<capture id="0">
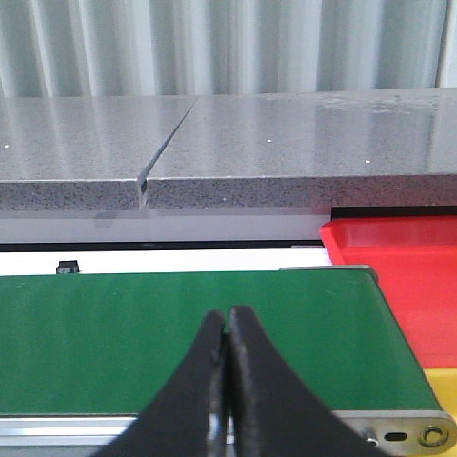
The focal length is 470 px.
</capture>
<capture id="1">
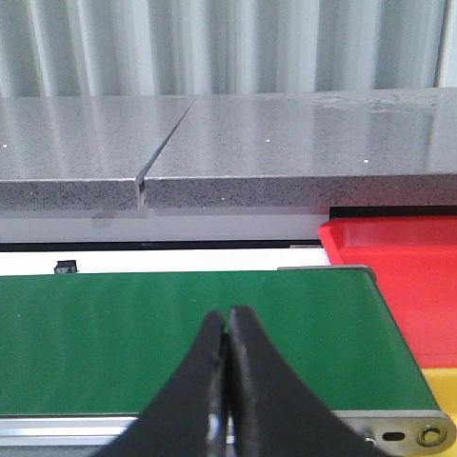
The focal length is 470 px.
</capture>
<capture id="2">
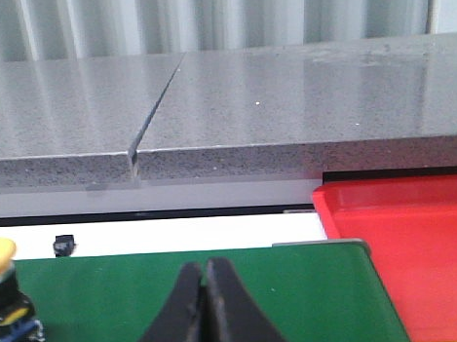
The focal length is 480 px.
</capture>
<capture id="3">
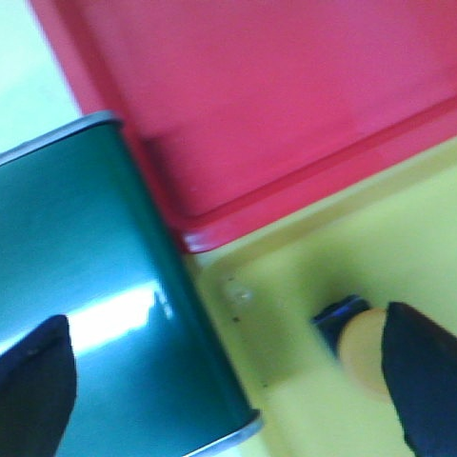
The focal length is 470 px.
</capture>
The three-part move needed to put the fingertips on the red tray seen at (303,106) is 0.046m to the right, 0.036m up and 0.184m forward.
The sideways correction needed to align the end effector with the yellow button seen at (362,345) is 0.063m to the right.
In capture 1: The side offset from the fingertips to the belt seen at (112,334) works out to 0.075m to the left.
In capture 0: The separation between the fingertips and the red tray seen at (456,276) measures 0.429m.
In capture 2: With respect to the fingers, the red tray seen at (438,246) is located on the right.
